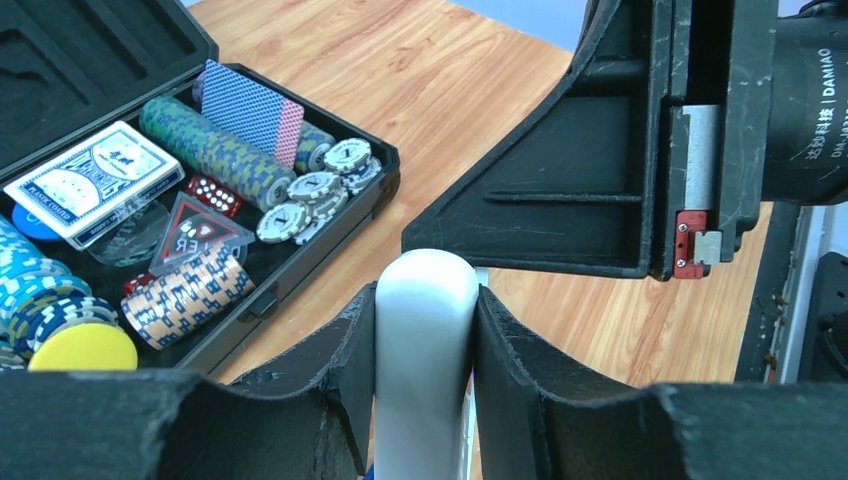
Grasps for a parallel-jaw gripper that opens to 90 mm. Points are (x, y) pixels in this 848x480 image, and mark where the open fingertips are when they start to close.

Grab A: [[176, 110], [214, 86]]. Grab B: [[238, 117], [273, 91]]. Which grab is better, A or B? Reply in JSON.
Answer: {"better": "B", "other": "finger_hits_object"}

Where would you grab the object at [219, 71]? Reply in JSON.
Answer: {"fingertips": [[219, 113], [262, 80]]}

